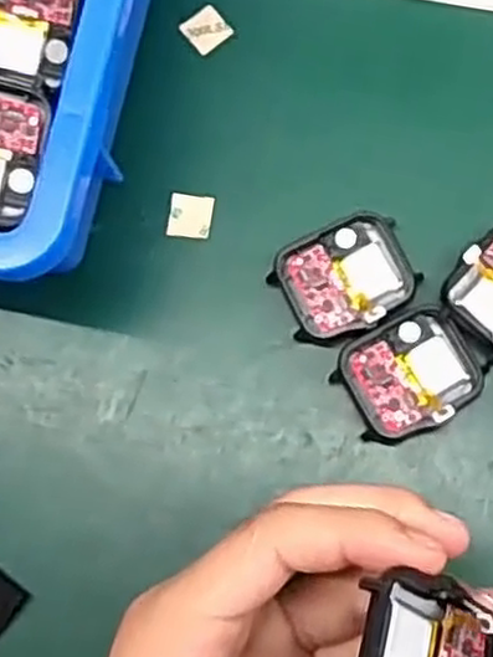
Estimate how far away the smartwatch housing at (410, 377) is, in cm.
29.6
